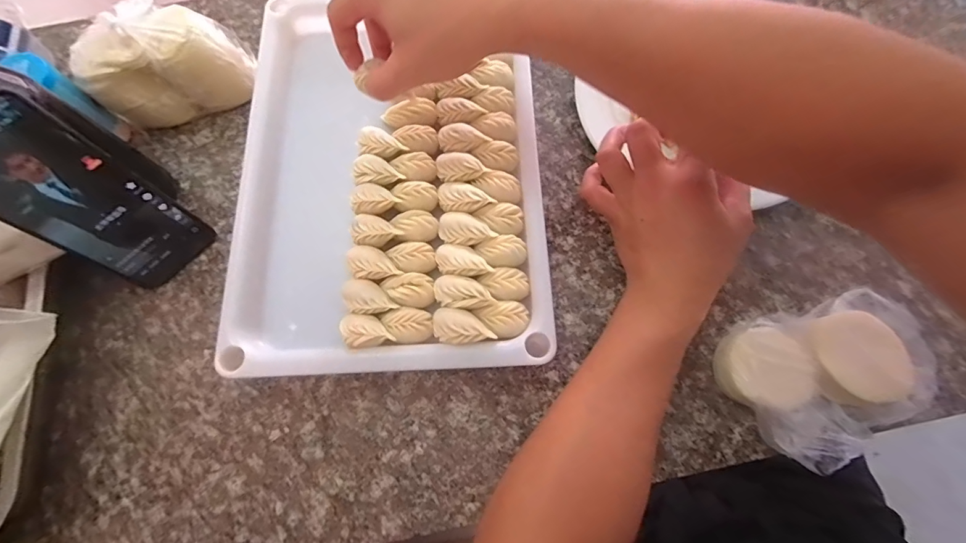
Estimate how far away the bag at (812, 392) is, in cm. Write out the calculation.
Opposite edges: (759, 431), (914, 319)
True size ~ 15.2 cm
Size in the image = sqrt((914 - 759)**2 + (431 - 319)**2) = 191 px
Focal length ~ 410 px
Depth = focal length * true size / size in the image = 410 * 15.2 / 191 = 32.6 cm
